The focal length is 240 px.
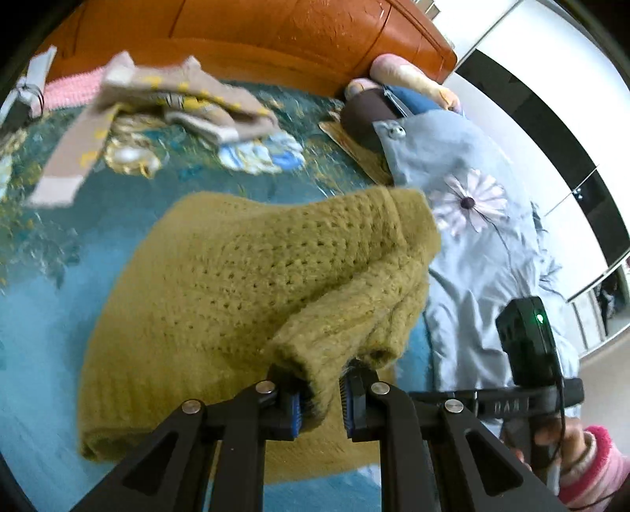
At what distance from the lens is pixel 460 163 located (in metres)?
0.362

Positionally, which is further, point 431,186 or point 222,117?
point 431,186

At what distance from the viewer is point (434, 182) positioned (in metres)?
0.392

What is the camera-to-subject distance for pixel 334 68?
23.90 inches

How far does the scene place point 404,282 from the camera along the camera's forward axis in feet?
0.317

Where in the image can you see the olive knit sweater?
[221, 299]

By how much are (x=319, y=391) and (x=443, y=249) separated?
0.383 m

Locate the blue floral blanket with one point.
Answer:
[35,315]

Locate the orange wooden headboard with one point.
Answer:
[275,35]

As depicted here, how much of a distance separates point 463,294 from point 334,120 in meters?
0.559

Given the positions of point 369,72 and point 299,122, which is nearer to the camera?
point 299,122

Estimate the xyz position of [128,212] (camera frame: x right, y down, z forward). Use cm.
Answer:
(-21.6, -7.0, 20.8)

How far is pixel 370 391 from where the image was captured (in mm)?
75

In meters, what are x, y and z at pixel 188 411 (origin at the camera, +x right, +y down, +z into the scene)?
(-0.041, 0.044, 0.061)

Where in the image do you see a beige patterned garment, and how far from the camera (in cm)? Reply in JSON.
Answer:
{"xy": [177, 102], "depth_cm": 26.2}

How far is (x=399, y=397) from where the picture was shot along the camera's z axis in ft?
0.228

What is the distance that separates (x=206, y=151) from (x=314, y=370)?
0.368 m

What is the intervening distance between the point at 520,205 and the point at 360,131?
0.374 metres

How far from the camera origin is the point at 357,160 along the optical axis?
510mm

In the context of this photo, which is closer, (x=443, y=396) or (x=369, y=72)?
(x=443, y=396)

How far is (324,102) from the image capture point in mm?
638
